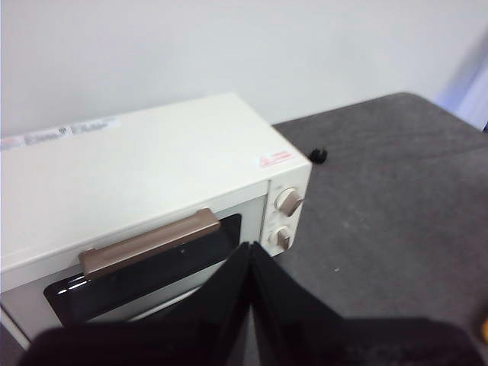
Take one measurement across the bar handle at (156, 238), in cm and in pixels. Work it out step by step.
True span ≈ 13.1 cm
Edge pixels: (82, 267), (214, 216)
Span in pixels = √((214 − 82)² + (267 − 216)²) = 142 px
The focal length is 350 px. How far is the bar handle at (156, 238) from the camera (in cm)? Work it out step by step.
Distance = focal length × true span ÷ span in pixels = 350 × 13.1 ÷ 142 = 32.3 cm
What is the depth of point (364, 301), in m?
0.520
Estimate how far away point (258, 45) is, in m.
0.712
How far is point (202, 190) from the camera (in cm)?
37.9
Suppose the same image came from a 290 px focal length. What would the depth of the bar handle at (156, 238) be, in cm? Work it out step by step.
Distance = focal length × true span ÷ span in pixels = 290 × 13.1 ÷ 142 = 26.8 cm
